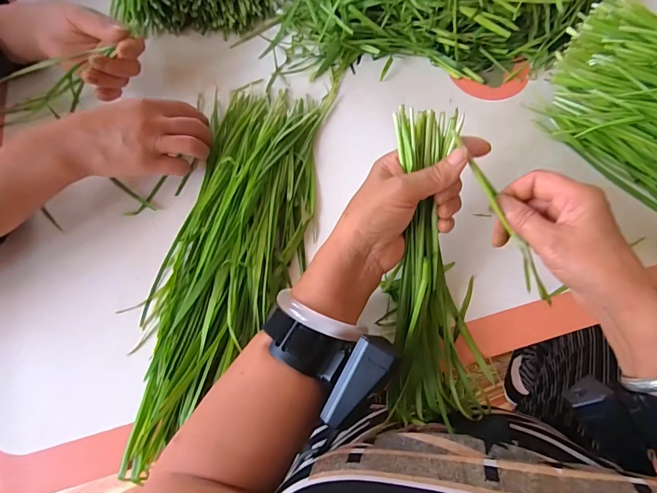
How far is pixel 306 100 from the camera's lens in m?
0.454

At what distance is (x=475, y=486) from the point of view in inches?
7.83

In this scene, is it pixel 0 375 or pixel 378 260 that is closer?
pixel 378 260

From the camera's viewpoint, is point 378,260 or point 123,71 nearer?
point 378,260

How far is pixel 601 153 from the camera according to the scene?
14.77 inches

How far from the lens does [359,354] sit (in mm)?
275

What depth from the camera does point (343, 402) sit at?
0.274m

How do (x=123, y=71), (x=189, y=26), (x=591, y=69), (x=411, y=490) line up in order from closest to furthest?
1. (x=411, y=490)
2. (x=591, y=69)
3. (x=123, y=71)
4. (x=189, y=26)

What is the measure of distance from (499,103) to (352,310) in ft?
0.963

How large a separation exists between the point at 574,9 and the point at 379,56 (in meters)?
0.226

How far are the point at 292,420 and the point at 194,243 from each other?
19.8cm

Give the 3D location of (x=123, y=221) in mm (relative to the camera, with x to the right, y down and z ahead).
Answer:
(-206, -25, 423)

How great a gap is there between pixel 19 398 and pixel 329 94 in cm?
42.1

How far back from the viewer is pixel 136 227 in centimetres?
41.7

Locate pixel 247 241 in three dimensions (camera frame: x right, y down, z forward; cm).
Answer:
(-7.2, -0.5, 36.9)

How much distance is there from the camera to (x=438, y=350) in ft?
1.074

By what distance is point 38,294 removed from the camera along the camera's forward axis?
0.395m

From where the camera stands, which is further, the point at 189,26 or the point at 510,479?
the point at 189,26

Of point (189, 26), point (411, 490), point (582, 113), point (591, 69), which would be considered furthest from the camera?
point (189, 26)

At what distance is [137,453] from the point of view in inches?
12.58

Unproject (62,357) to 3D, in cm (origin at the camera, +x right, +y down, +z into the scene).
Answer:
(-23.9, 10.1, 38.3)

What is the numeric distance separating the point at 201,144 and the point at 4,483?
0.321 meters

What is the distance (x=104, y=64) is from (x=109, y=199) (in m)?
0.138
